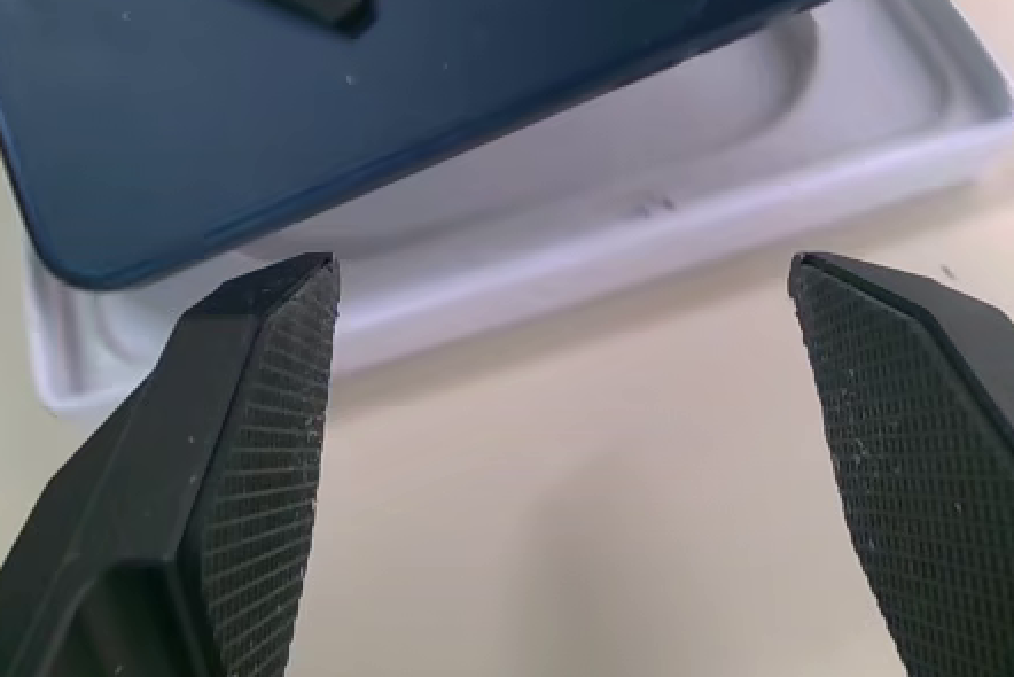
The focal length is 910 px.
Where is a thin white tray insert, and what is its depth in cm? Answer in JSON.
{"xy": [521, 258], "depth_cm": 16.8}
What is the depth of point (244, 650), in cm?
6.6
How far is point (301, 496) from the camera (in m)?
0.08
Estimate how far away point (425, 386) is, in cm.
16.0
